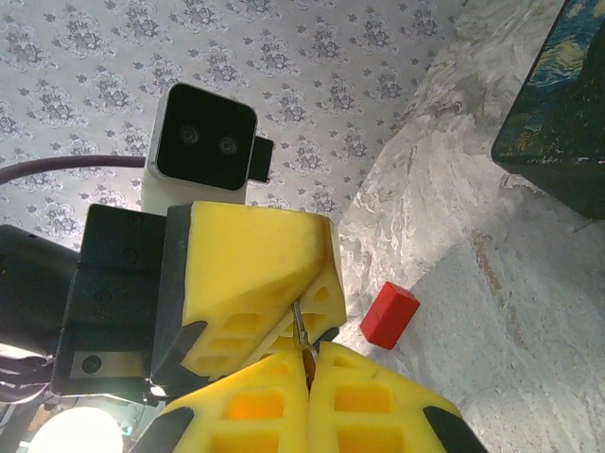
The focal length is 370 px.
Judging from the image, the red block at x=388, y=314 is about 6.5 centimeters long.
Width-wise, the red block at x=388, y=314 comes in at 4.0 centimeters.
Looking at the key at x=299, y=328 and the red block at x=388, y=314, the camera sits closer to the key.
